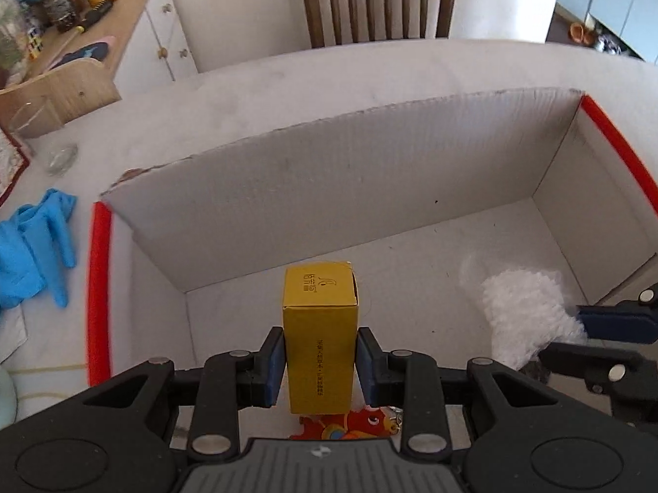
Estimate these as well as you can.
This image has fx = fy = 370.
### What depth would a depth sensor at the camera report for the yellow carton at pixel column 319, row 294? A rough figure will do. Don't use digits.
Fourteen centimetres.

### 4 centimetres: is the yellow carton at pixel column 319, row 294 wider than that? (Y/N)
N.

